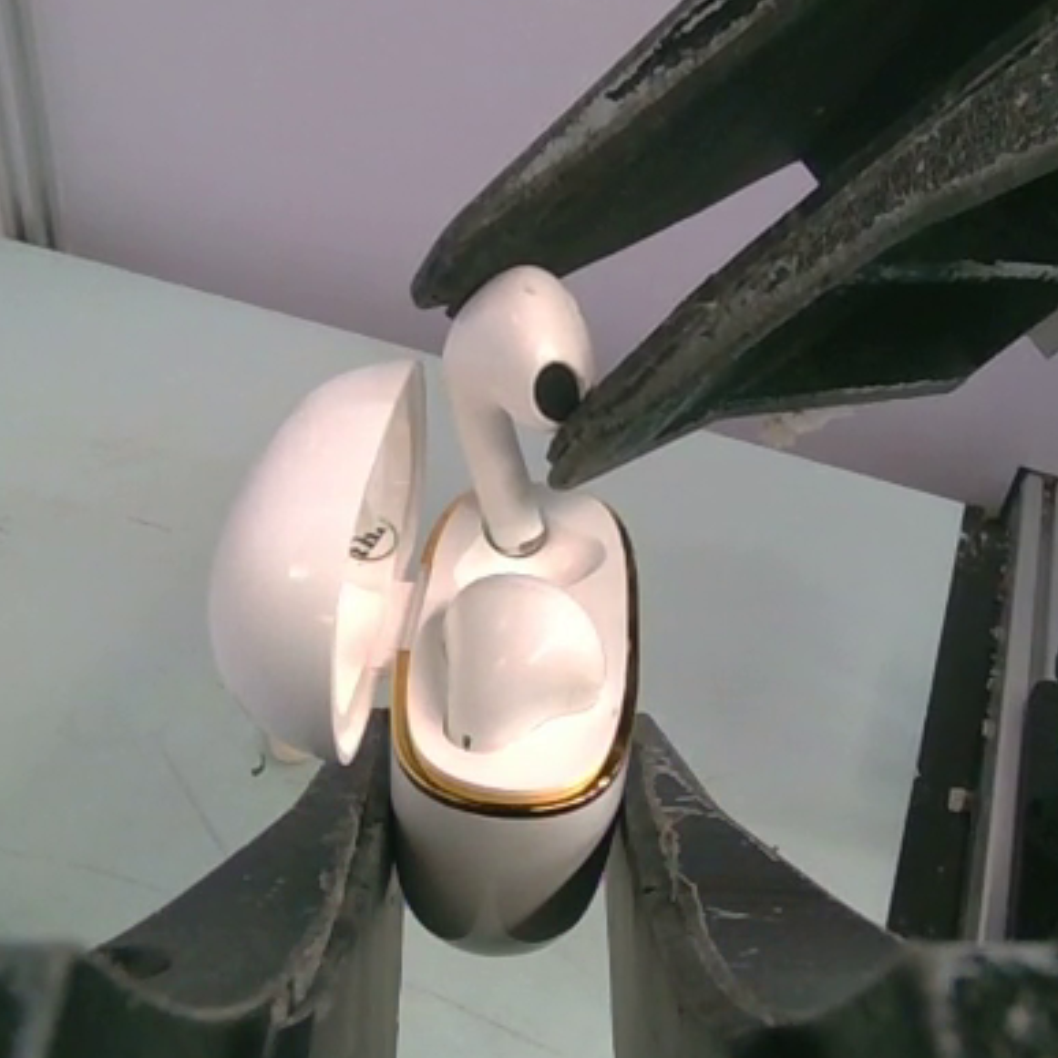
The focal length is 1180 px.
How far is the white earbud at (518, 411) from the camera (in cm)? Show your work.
Actual span ≈ 1.3 cm
Opposite edges: (457, 428), (584, 394)
Span in pixels = √((584 - 457)² + (428 - 394)²) = 131 px
Depth = focal length · actual span / span in pixels = 1180 · 1.3 / 131 = 11.7 cm
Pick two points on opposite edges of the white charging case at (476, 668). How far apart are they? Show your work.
Actual span ≈ 4.8 cm
Opposite edges: (279, 430), (608, 828)
Span in pixels = √((608 - 279)² + (828 - 430)²) = 516 px
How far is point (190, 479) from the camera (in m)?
0.63
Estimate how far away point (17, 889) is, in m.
0.42
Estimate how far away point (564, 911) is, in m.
0.11
